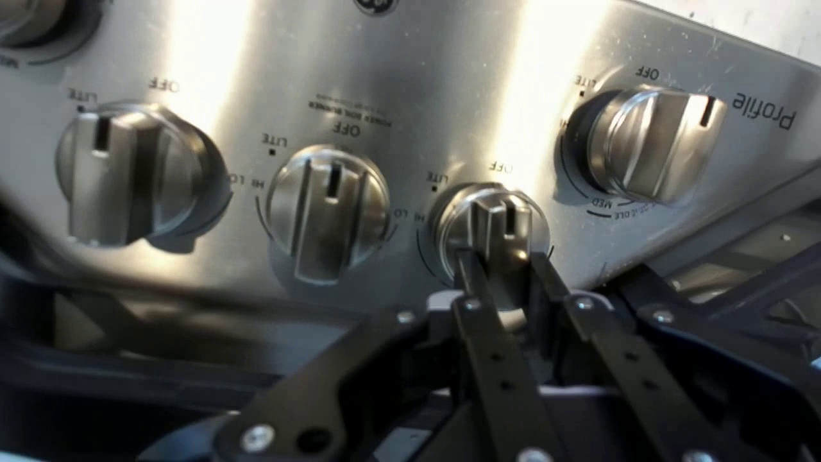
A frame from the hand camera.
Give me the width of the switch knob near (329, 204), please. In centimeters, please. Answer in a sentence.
To fit around the switch knob near (329, 204), the fingers should spread 4.1 centimeters.
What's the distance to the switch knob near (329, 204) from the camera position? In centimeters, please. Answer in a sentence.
The z-distance from the camera to the switch knob near (329, 204) is 13.9 centimeters.
